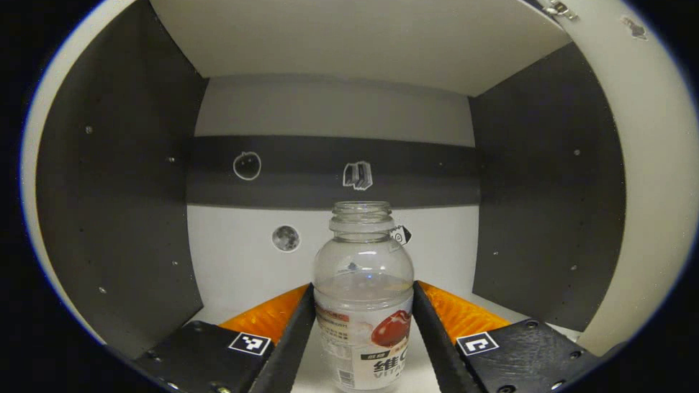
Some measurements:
The depth of the spot at x=275, y=20 is 0.171 m.
The range from the camera to the spot at x=330, y=110 is 0.309 m.
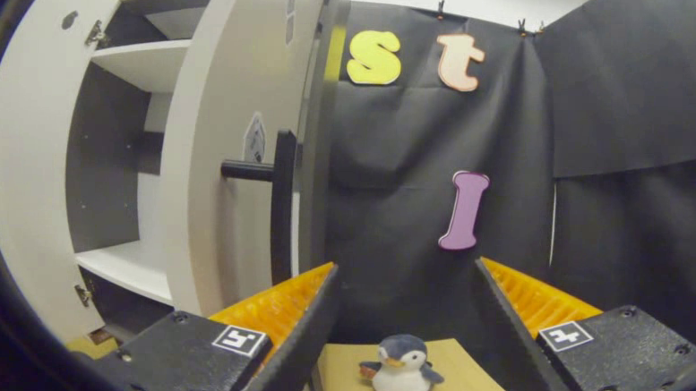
The depth of the spot at x=537, y=22 is 0.856 m.
The range from the camera to the spot at x=313, y=138 is 0.360 m.
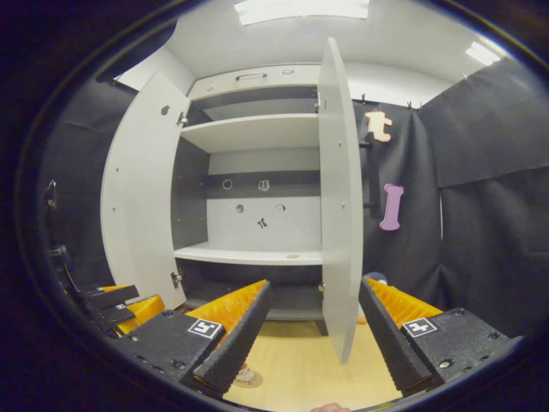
The depth of the spot at x=187, y=298 is 0.546 m.
The range from the camera to the spot at x=453, y=175 is 0.652 m.
